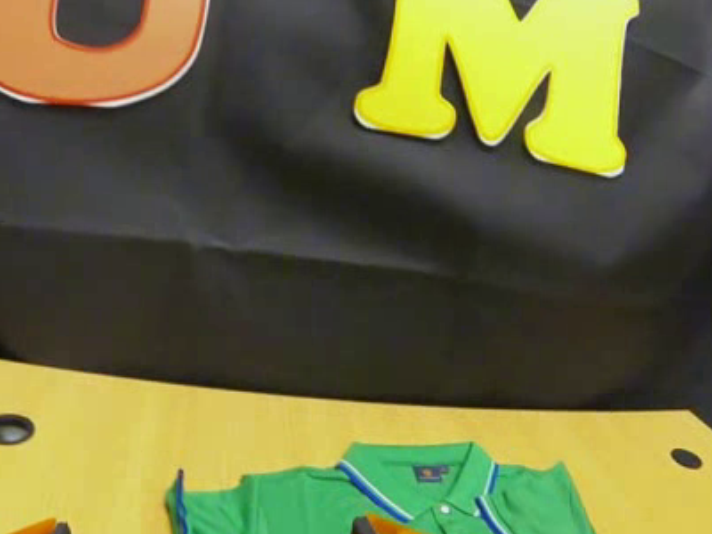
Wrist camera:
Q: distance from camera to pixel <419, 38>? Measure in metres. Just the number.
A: 0.558
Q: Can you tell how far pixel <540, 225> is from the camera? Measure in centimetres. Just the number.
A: 63.1
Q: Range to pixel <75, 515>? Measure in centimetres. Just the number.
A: 35.5
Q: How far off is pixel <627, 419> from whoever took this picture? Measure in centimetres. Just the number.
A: 74.1
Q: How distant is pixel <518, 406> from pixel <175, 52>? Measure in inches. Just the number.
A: 25.1
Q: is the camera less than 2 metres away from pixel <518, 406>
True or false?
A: True
